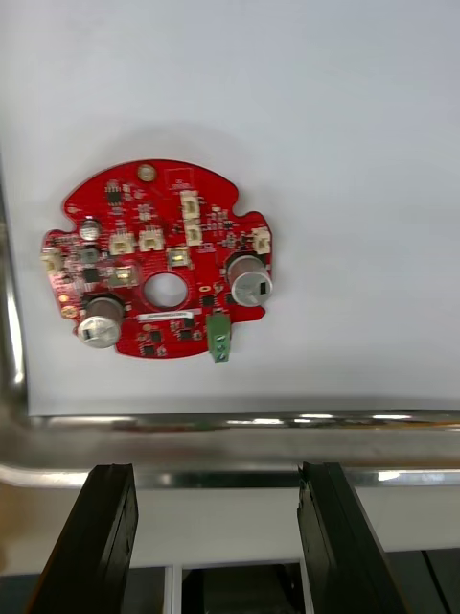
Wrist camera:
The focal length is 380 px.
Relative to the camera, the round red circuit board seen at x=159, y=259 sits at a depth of 151 millimeters.
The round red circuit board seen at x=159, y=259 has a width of 92 millimeters.
